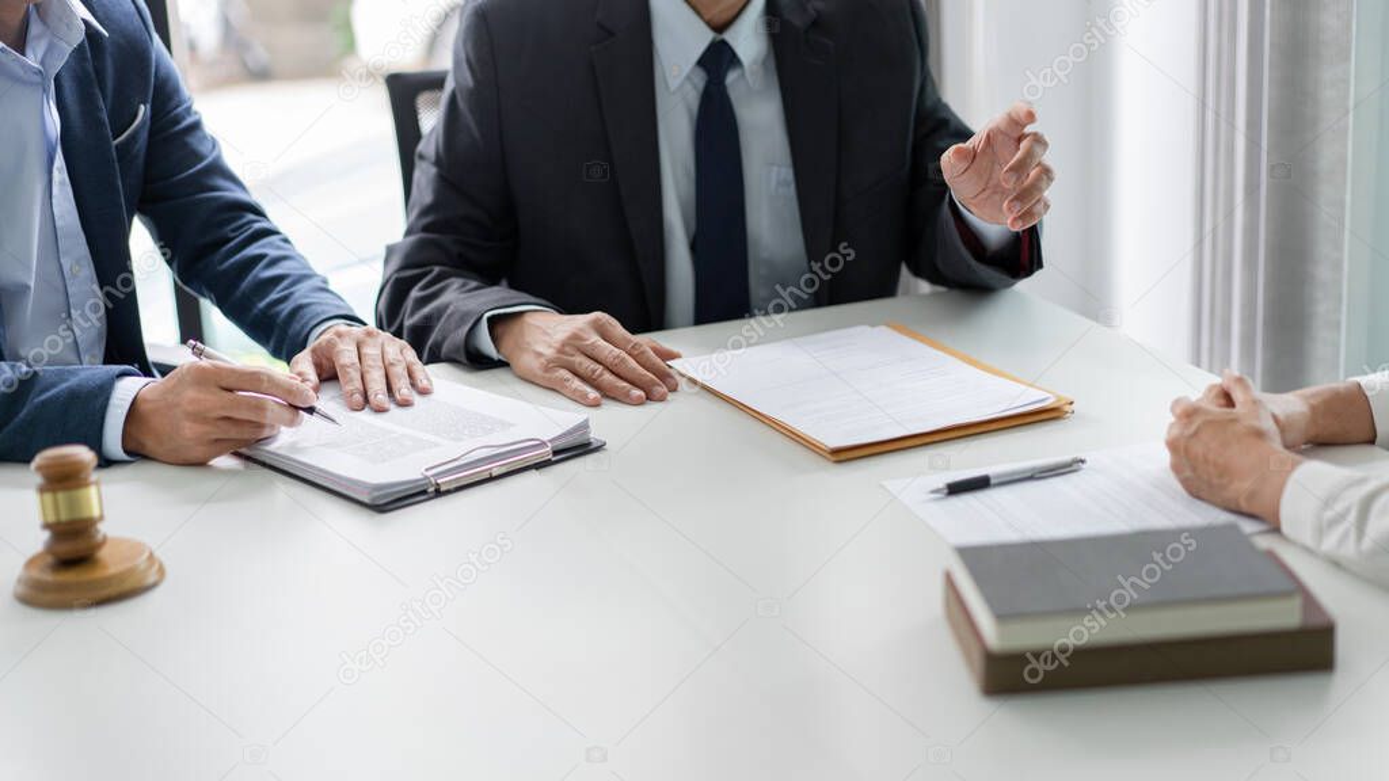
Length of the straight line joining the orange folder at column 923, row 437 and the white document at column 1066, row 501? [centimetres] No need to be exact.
roughly 18 centimetres
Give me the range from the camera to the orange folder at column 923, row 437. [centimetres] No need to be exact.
159 centimetres from the camera.
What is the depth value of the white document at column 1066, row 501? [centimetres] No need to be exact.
144 centimetres, roughly.
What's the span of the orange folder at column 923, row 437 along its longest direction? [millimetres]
Roughly 300 millimetres.
